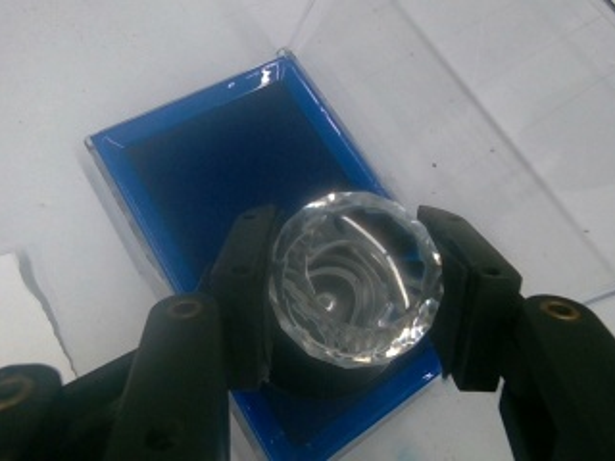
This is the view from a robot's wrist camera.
Point (x=112, y=181): less than 30 centimeters from camera? (yes/no)
yes
Work out how far point (x=356, y=43) is from the camera's viewpoint. Measure in cm.
roughly 19.9 centimeters
depth from camera for point (x=348, y=254)
Measure in cm.
roughly 8.9 centimeters
Guess how far point (x=166, y=350) is from the lens. Measure in cm.
roughly 6.3 centimeters
Quick one: depth of point (x=558, y=350)? Measure in cm.
roughly 6.1 centimeters
What distance is point (x=281, y=58) from the camera at? Measure in cm.
roughly 16.9 centimeters
Depth of point (x=193, y=198) from the viewer? Measure in cm.
roughly 14.8 centimeters
Find the distance between point (x=193, y=198) and point (x=348, y=254). Measure in cm.
roughly 7.8 centimeters
